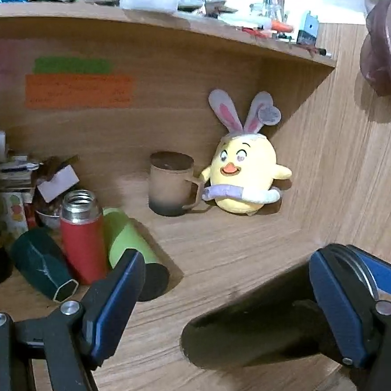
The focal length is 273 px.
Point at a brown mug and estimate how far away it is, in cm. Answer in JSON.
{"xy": [171, 184], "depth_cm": 51.9}
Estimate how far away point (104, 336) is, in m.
0.067
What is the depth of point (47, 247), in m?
0.292
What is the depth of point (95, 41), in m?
0.401
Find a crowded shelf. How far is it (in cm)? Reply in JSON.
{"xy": [139, 15], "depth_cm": 24.7}
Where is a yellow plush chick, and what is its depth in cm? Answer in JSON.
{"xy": [244, 179], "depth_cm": 55.3}
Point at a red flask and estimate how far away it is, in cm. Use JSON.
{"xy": [82, 237], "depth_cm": 29.9}
